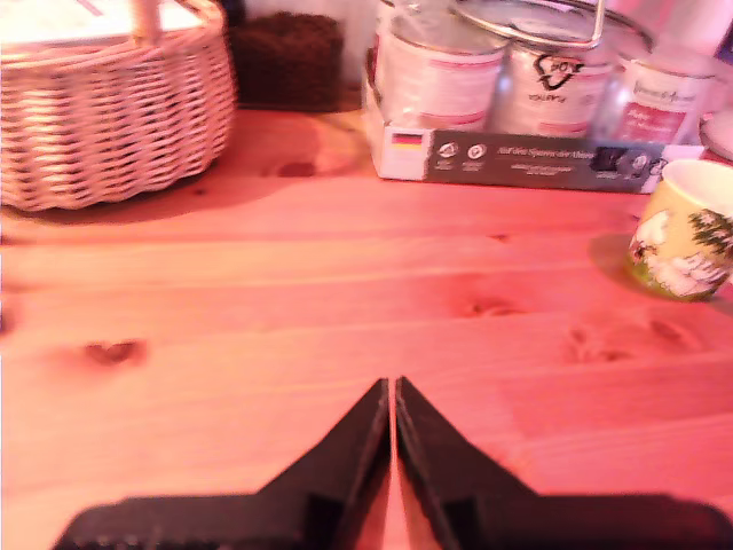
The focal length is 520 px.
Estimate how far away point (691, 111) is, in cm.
46.5
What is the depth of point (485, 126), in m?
0.477
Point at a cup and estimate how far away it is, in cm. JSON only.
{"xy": [683, 229], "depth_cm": 36.5}
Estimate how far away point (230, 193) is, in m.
0.435
